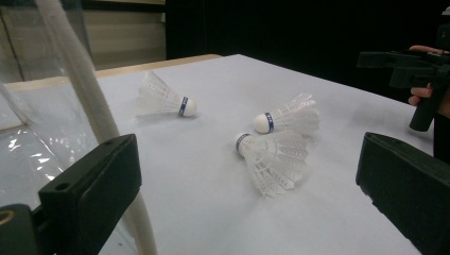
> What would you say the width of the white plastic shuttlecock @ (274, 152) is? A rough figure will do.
I'd say 6 cm.
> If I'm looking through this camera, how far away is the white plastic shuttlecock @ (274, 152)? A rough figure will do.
Somewhere near 24 cm.
